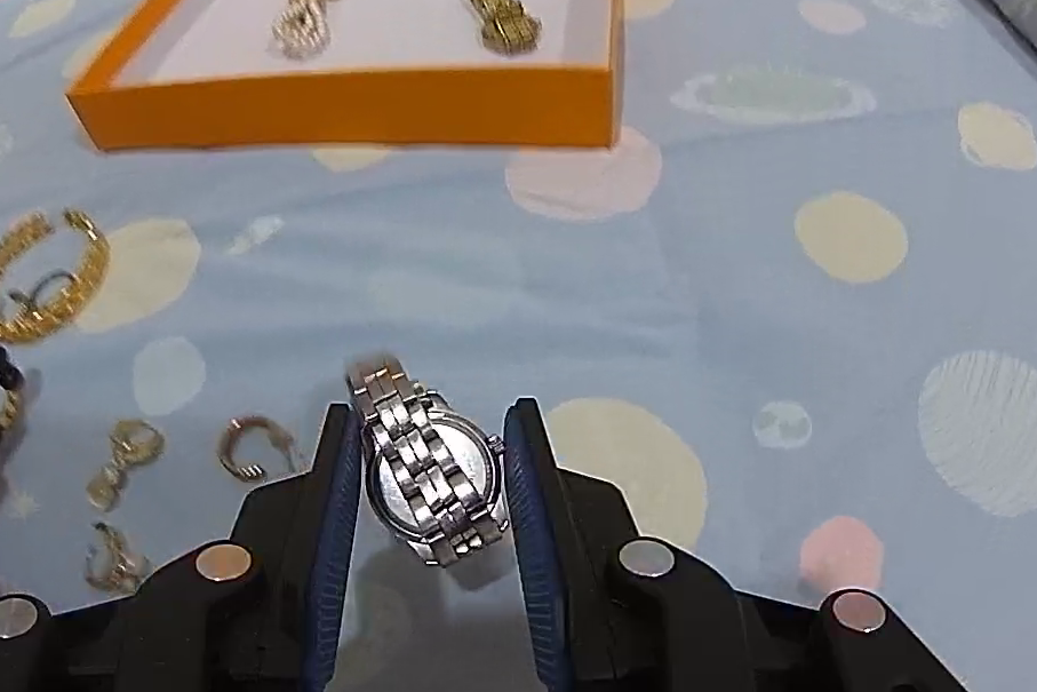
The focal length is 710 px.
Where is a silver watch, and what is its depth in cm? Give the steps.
Pixel: (435, 475)
Opposite edges: (418, 382), (450, 564)
Size in pixels = √((450 - 418)² + (564 - 382)²) = 185 px
True size ≈ 3.5 cm
Distance from the camera = focal length · true size / size in pixels = 710 · 3.5 / 185 = 13.4 cm
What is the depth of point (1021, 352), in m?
0.141
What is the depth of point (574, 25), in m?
0.269
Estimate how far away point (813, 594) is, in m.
0.121
